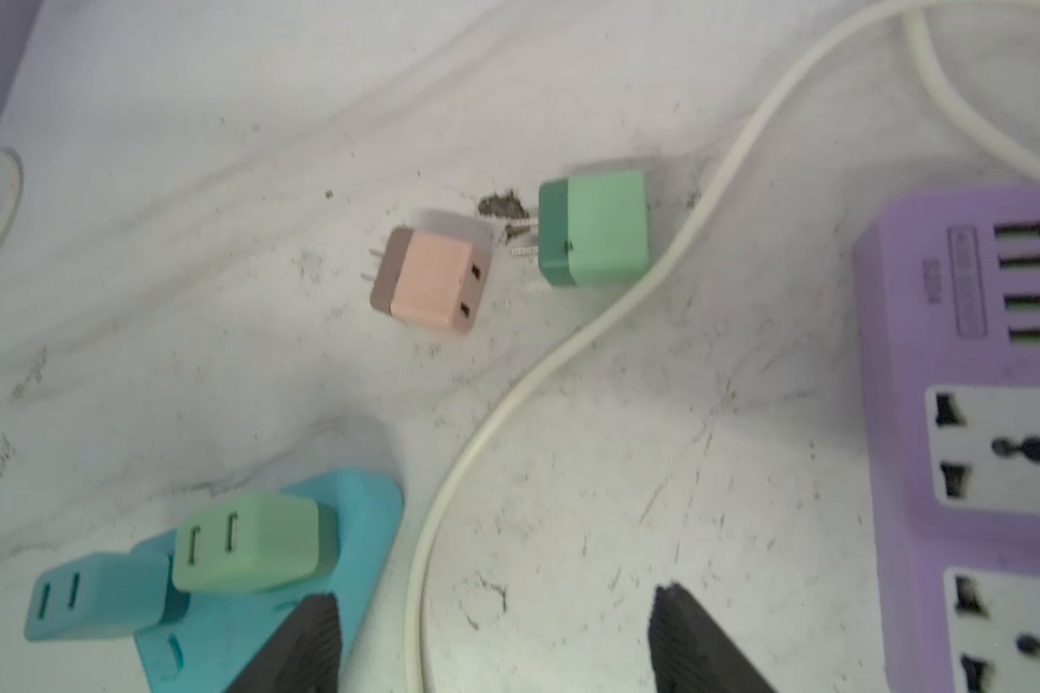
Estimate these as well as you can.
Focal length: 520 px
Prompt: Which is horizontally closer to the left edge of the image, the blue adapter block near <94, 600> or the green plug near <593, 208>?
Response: the blue adapter block

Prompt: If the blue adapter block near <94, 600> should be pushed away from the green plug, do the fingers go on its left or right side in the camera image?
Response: right

